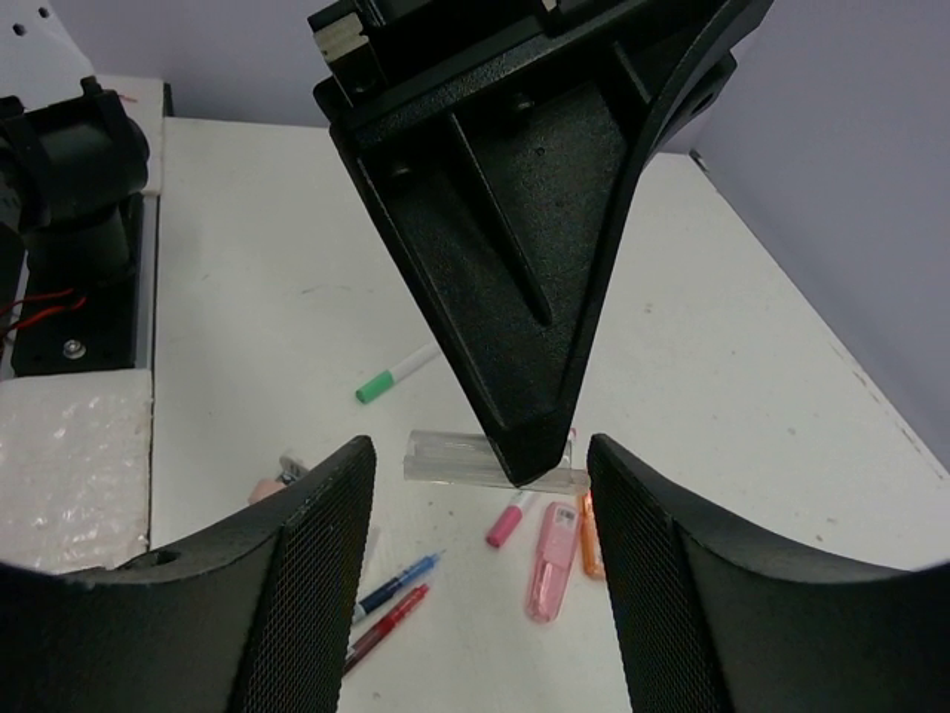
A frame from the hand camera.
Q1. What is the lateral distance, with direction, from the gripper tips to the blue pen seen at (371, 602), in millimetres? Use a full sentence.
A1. Relative to the jaws, the side-to-side position of the blue pen seen at (371, 602) is 68 mm to the left.

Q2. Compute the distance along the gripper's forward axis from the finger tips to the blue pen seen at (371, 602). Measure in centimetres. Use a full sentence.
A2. Counting only the direction the gripper points, the blue pen seen at (371, 602) is ahead of the jaw tips by 3.3 cm.

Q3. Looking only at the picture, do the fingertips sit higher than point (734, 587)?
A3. Yes.

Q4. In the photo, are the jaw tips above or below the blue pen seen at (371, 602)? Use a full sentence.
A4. The jaw tips appear above the blue pen seen at (371, 602) in the photo.

